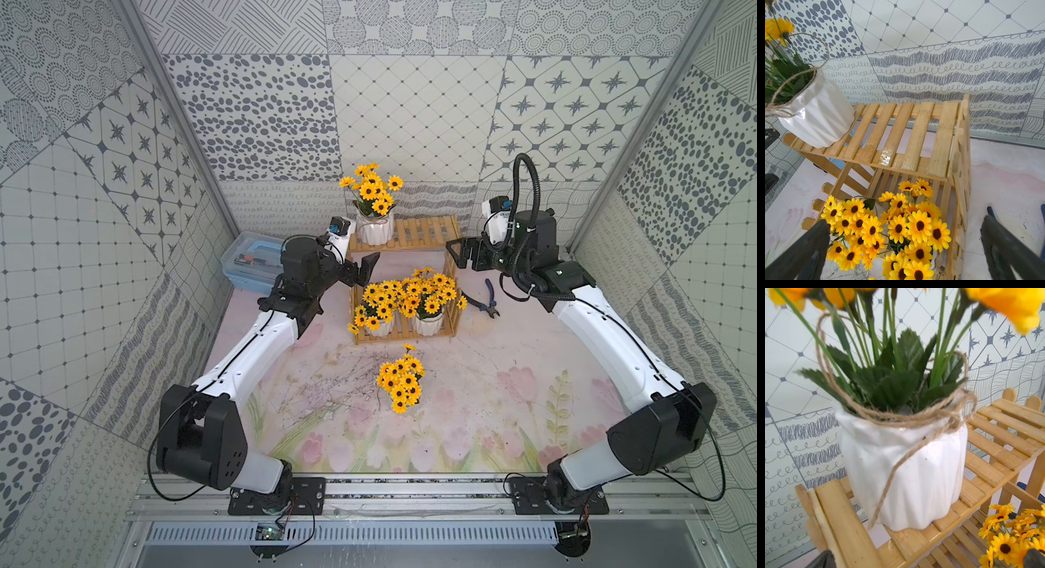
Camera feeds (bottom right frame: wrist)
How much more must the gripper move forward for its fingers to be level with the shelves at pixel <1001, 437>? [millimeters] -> 144 mm
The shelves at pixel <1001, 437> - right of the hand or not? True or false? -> true
